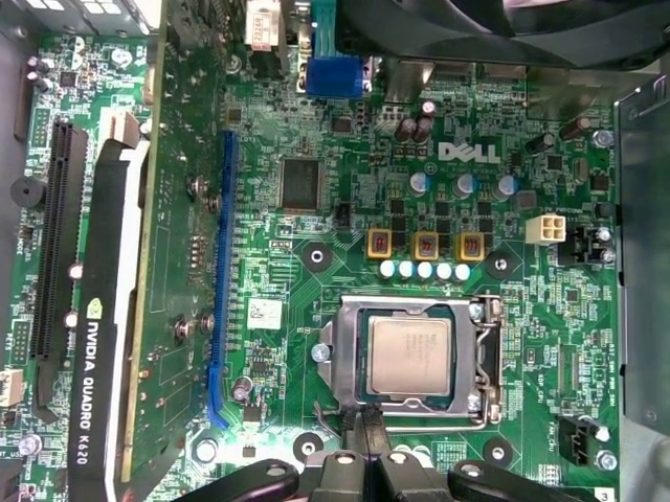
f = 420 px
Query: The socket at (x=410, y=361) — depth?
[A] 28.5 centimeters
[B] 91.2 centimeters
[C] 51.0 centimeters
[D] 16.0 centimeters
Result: D
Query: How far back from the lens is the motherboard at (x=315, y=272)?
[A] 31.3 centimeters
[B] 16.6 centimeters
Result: B
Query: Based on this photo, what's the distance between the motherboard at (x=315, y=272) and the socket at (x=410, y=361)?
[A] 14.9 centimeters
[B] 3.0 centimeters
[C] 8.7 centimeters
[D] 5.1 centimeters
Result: D
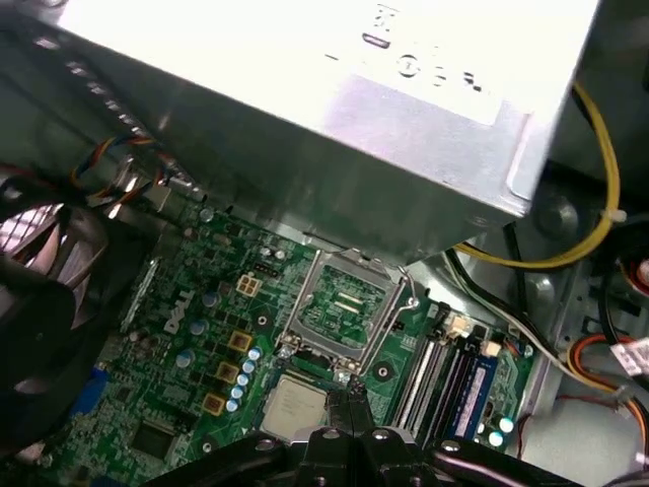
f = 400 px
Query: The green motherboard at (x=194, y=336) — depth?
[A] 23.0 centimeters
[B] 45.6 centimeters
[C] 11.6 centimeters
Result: A
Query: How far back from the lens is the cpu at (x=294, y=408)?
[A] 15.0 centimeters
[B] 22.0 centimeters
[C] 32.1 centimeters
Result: B
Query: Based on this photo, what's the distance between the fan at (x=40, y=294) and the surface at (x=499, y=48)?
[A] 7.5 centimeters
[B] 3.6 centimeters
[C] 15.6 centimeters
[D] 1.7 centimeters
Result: C
